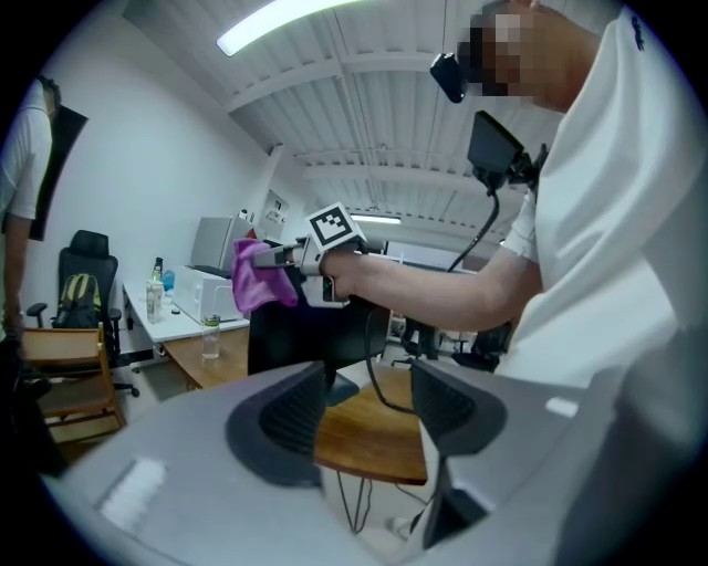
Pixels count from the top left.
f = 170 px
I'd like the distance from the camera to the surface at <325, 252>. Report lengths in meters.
0.24 meters

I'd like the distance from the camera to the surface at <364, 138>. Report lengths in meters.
1.57 meters

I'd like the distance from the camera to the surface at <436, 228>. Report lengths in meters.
3.17 meters

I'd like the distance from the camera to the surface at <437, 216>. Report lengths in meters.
2.96 meters

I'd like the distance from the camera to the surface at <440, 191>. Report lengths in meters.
2.24 meters

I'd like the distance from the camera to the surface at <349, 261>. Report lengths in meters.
0.25 meters

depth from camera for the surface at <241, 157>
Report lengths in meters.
1.43 meters

